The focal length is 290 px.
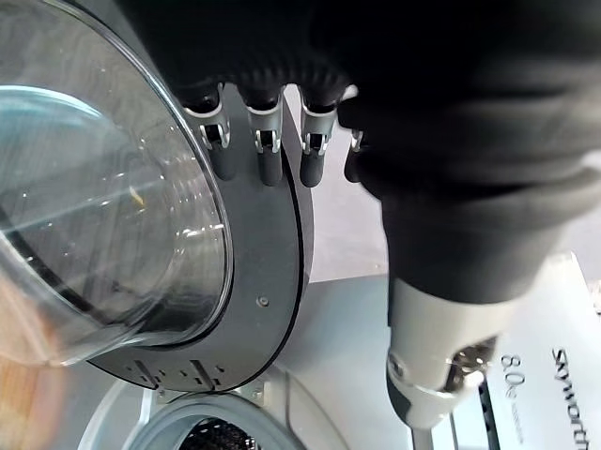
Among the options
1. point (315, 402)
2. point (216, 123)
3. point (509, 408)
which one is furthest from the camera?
point (315, 402)

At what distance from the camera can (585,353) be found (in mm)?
228

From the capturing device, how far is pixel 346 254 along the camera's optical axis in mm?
857

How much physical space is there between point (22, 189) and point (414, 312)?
25.0 centimetres

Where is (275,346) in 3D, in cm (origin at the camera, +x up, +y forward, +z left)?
(-8.8, 24.7, 2.6)

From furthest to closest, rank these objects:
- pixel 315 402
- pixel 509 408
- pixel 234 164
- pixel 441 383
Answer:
pixel 315 402, pixel 509 408, pixel 234 164, pixel 441 383

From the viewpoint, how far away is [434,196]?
61 millimetres

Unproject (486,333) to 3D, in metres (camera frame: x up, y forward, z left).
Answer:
(-0.025, 0.080, -0.049)

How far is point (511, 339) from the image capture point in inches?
9.76

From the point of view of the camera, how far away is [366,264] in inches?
32.60

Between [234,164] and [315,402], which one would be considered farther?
[315,402]

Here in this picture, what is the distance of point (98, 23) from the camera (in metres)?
0.142

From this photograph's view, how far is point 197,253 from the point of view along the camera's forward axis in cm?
20.7

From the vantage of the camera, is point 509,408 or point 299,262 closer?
point 299,262

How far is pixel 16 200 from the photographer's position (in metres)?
0.197

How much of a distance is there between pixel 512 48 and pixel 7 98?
261 mm

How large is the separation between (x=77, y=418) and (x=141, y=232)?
1.324ft

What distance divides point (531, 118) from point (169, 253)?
216 millimetres

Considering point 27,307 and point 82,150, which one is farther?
point 27,307

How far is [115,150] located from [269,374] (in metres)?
0.268

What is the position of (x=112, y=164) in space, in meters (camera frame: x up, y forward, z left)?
(0.049, 0.185, 0.121)

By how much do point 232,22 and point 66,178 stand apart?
0.189m

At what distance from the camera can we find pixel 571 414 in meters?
0.219
